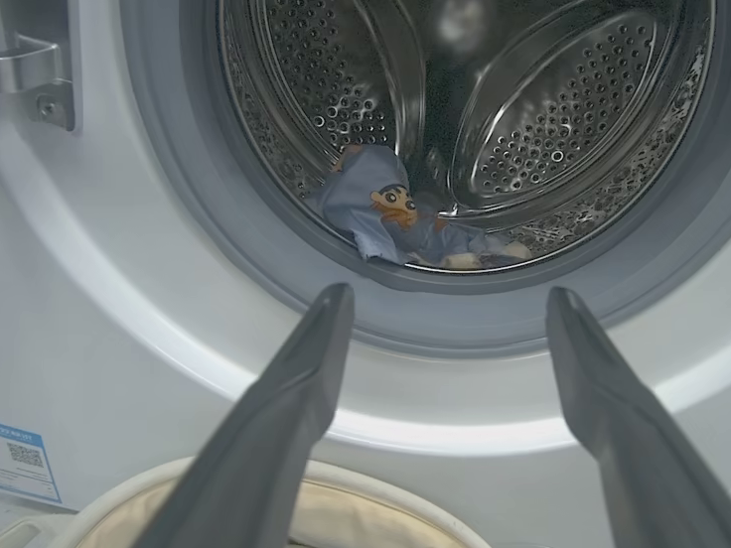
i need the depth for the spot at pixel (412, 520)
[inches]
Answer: 13.8 inches
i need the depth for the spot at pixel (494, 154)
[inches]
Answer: 21.7 inches
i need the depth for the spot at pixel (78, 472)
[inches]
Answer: 16.5 inches
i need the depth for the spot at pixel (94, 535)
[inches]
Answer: 12.2 inches
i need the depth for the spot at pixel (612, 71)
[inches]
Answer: 18.9 inches
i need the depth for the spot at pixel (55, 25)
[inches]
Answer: 8.7 inches
